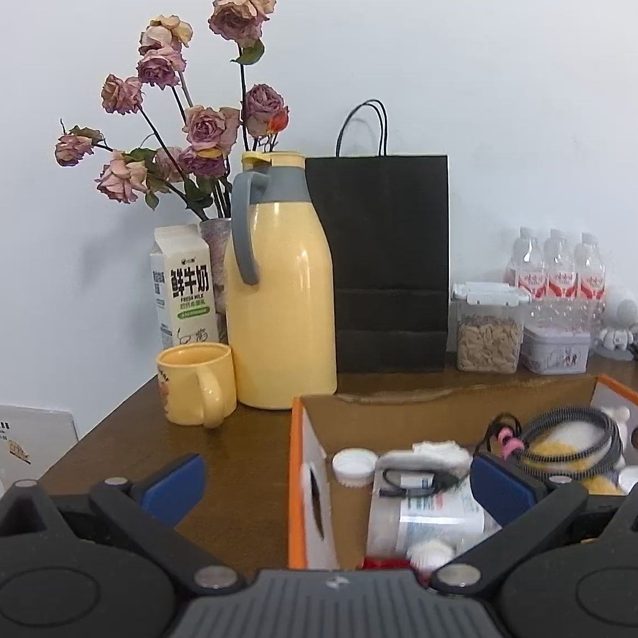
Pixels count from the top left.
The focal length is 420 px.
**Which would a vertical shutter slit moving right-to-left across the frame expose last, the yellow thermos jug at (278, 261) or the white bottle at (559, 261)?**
The yellow thermos jug

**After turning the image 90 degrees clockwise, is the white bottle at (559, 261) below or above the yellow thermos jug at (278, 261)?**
Below

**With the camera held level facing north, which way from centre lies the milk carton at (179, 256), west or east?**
West

